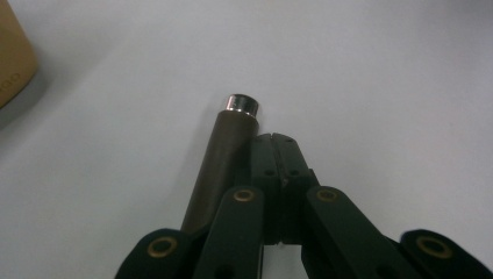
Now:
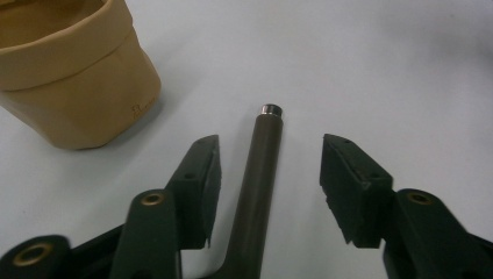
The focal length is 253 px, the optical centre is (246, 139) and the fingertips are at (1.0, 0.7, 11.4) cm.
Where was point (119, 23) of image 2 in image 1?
out of view
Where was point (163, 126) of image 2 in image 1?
[47, 120]
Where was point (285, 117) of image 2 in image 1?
[262, 116]
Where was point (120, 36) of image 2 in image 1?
out of view
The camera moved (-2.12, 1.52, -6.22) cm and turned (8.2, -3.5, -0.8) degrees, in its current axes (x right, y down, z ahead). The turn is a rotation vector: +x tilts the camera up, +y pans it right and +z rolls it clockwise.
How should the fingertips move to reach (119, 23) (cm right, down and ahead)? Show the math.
Same point in image 1: out of view, so can't triangulate
Estimated depth ≈ 12.1 cm
Right of the camera = (x - centre x) × depth / focal length = (119 - 246) × 12.1 / 253 = -6.1 cm
Down from the camera = (y - centre y) × depth / focal length = (23 - 139) × 12.1 / 253 = -5.5 cm
From the fingertips = (right, down, depth) - fingertips = (-6.1, -5.5, 12.1) - (1.0, 0.7, 11.4) = (-7.1, -6.2, 0.7) cm
Would the fingertips close on that exact spot? no
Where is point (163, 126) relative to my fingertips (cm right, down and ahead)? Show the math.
Same point in image 1: (47, 120)
Lens distortion: small
Corrected for the turn = (47, 120) rotated by (-8.2, 3.5, 0.8) degrees = (71, 154)
Disparity in x = 71 - 163 = -92 px
Pixels from centre = 71 - 246 = -175 px
Depth = (focal length × move right - pixels from centre × move ahead) / disparity = (253 × (-2.12) - (-175) × (-6.22)) / (-92) = (-536.36 - 1088.5) / (-92) = -1624.86 / (-92) = 17.7 cm
Right of the camera = (x - centre x) × depth / focal length = (163 - 246) × 17.7 / 253 = -5.8 cm
Down from the camera = (y - centre y) × depth / focal length = (126 - 139) × 17.7 / 253 = -0.9 cm
From the fingertips = (right, down, depth) - fingertips = (-5.8, -0.9, 17.7) - (1.0, 0.7, 11.4) = (-6.8, -1.6, 6.3) cm
Would the fingertips close on that exact spot? no
